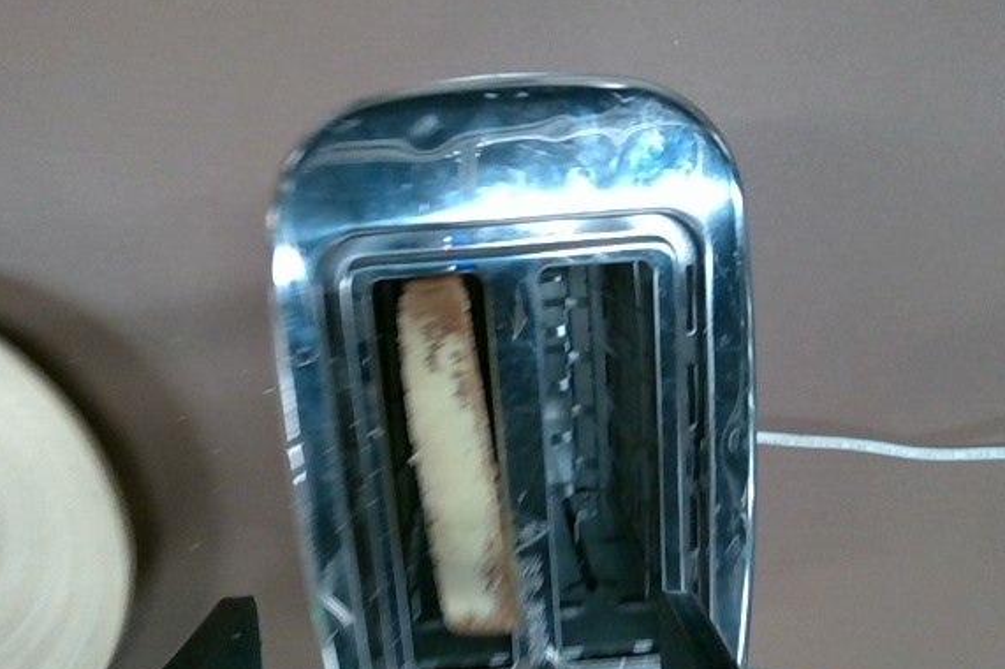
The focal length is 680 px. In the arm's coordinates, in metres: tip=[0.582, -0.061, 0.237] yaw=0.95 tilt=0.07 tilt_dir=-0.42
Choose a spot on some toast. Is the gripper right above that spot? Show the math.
Toast: pixel (453, 455)
Where the gripper would land: (465, 542)
Offset right in the image ≈ -0.003 m
Offset up in the image ≈ 0.026 m
Image right, in the arm's axes = (cos(yaw), sin(yaw)) = (cos(0.95), sin(0.95)) = (0.582, 0.813)
Image up, in the arm's axes = (-sin(yaw), cos(yaw)) = (-0.813, 0.582)
Move = offset right × image right + offset up × image up = -0.003 × (0.582, 0.813) + 0.026 × (-0.813, 0.582) = (-0.023, 0.013) m
New position = tip + move = (0.582, -0.061) + (-0.023, 0.013) = (0.559, -0.048) m
Length of the move = √((-0.023)² + 0.013²) = 0.026 m
Lined up (within 0.02 m)? 0.026 ≥ 0.02, so no
